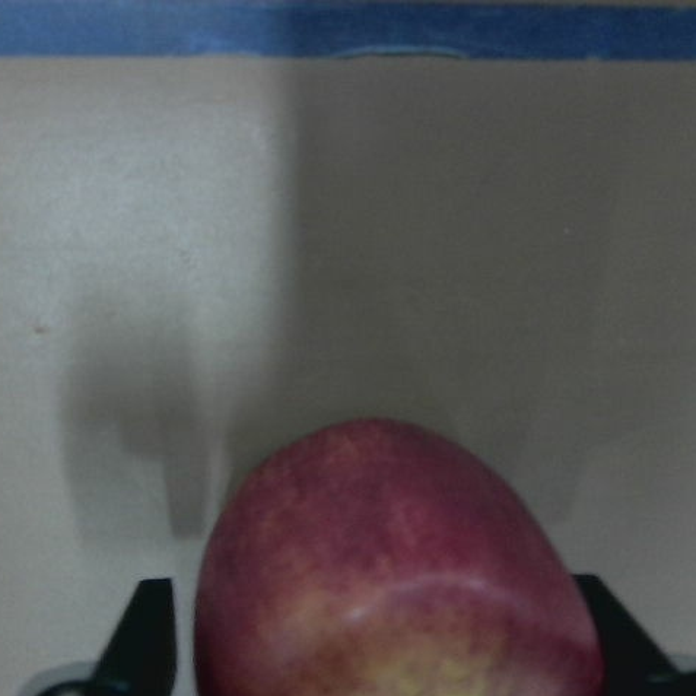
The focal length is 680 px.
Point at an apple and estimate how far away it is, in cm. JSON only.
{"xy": [380, 568], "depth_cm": 12.0}
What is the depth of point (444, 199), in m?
0.145
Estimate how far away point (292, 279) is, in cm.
14.8
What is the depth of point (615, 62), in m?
0.139
